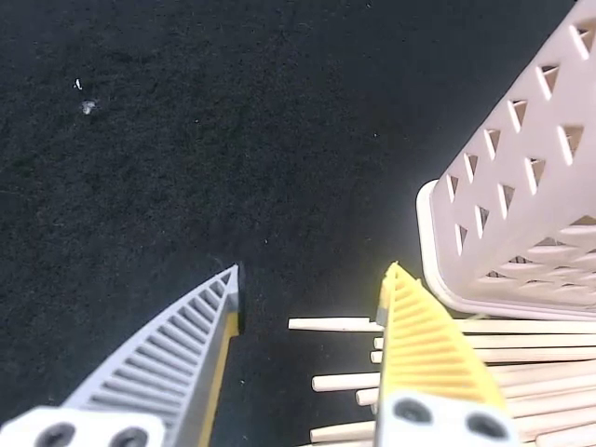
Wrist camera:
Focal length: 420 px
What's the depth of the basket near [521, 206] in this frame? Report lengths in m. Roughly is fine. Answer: 0.14m
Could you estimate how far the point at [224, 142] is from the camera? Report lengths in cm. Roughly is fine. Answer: 23cm
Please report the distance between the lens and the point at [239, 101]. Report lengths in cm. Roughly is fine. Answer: 24cm
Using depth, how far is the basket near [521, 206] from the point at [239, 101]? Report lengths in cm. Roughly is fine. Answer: 16cm
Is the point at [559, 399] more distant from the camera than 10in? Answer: no
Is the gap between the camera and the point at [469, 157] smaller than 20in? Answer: yes
